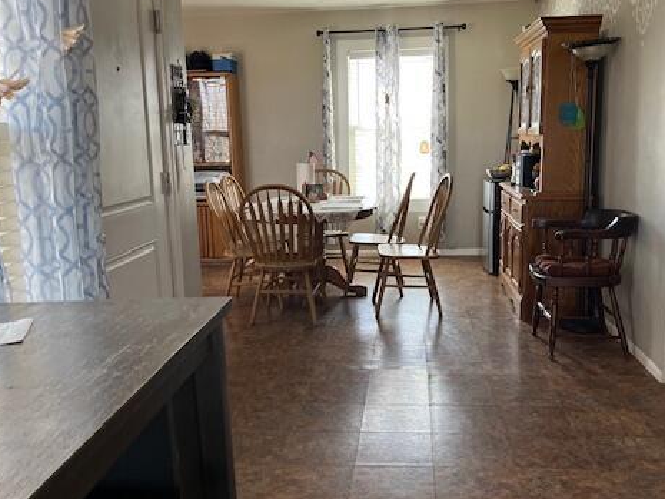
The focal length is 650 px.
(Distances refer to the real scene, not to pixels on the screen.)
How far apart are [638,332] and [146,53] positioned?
2756mm

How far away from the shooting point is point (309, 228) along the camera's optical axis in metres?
4.02

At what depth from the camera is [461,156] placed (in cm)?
611

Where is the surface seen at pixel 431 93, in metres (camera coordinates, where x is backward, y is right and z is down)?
(-6.05, 0.93, -1.46)

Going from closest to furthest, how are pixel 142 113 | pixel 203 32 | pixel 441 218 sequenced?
1. pixel 142 113
2. pixel 441 218
3. pixel 203 32

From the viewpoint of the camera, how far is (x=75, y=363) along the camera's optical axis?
995 mm

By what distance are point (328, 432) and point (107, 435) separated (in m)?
1.87

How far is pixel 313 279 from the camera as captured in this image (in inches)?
184

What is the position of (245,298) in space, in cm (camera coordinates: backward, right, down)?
(-481, -65, 36)

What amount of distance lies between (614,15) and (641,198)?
3.80 feet

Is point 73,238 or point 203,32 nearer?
point 73,238

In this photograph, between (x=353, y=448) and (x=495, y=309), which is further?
(x=495, y=309)

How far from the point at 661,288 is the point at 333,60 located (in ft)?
13.2

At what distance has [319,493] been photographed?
2.14 meters

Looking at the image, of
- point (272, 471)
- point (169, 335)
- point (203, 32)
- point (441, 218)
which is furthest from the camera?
point (203, 32)

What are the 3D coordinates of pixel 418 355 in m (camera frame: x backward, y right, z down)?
(-3.47, 0.46, 0.57)

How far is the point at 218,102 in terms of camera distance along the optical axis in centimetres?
612

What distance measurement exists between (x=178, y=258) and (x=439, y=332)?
1.63 meters

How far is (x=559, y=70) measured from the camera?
3.77m

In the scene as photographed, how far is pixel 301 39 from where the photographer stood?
616cm

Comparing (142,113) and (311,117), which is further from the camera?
(311,117)

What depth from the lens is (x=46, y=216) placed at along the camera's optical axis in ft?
6.64

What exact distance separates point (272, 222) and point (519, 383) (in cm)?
175
